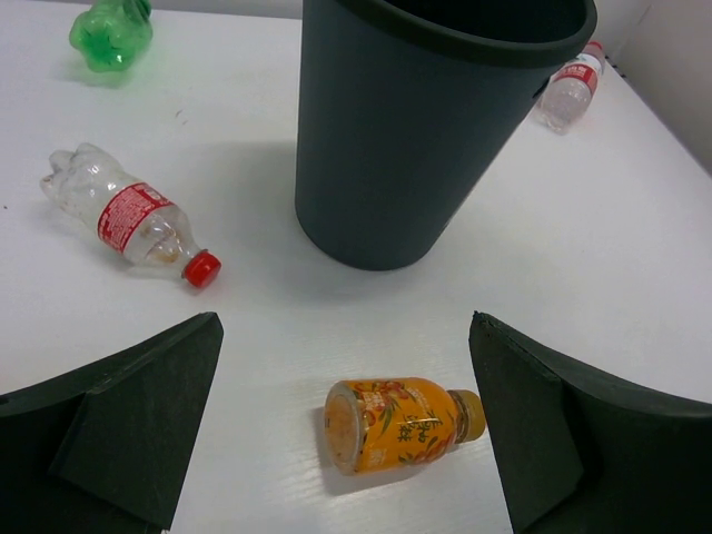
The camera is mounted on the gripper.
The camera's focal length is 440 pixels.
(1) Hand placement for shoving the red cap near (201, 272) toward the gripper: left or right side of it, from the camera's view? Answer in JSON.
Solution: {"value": "left"}
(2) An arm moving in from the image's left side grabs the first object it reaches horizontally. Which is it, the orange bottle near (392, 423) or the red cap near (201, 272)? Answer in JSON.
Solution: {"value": "the red cap"}
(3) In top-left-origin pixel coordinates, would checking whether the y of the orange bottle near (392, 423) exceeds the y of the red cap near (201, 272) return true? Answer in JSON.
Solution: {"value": "yes"}
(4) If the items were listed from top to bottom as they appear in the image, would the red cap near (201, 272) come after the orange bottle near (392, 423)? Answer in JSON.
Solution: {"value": "no"}
